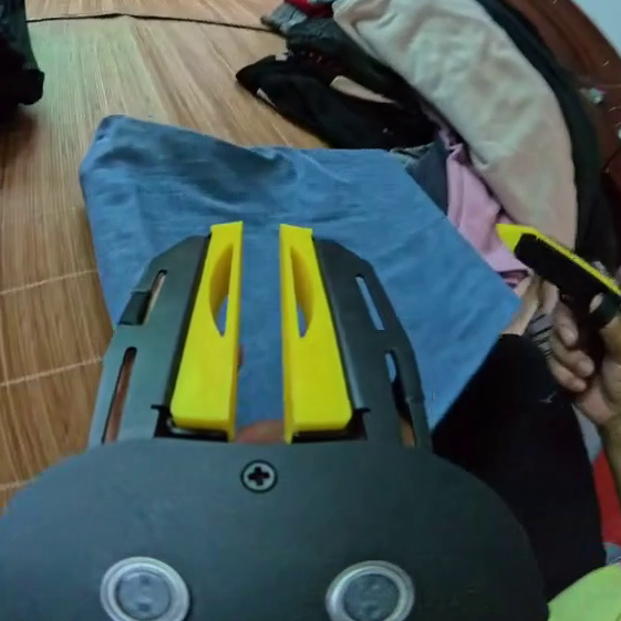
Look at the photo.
Prompt: What's the depth of pixel (297, 396) in this frame (inches)? A rough figure will do. Reply in plain English.
Response: From the lens, pixel (297, 396) is about 3 inches away.

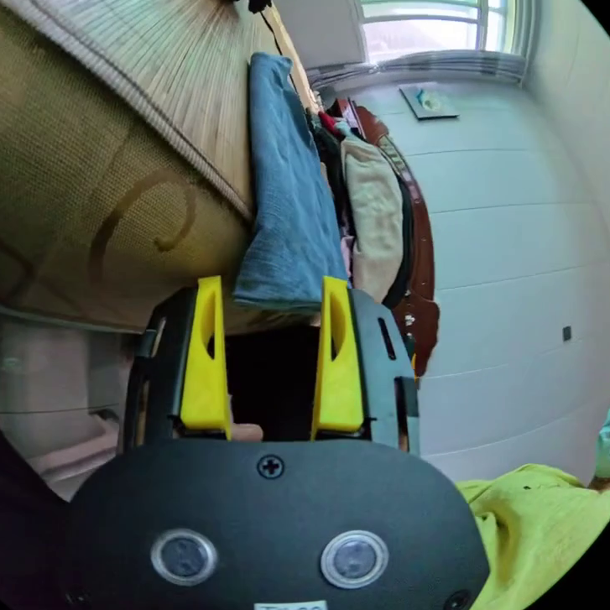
Prompt: What's the depth of pixel (435, 448) in this frame (inches)? A rough figure will do. Reply in plain English.
Response: From the lens, pixel (435, 448) is about 66 inches away.

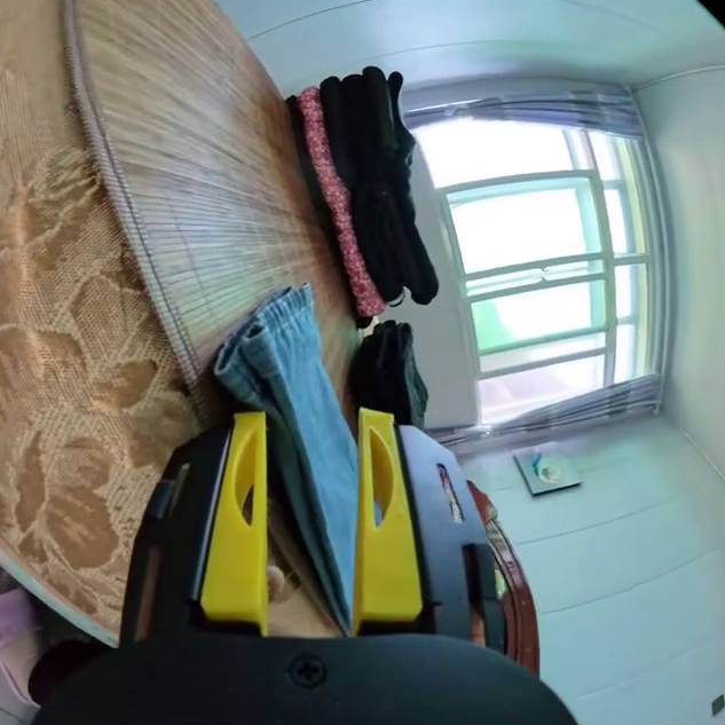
Prompt: What's the depth of pixel (28, 370) in this frame (inches)? A rough figure will do. Reply in plain English.
Response: From the lens, pixel (28, 370) is about 5 inches away.

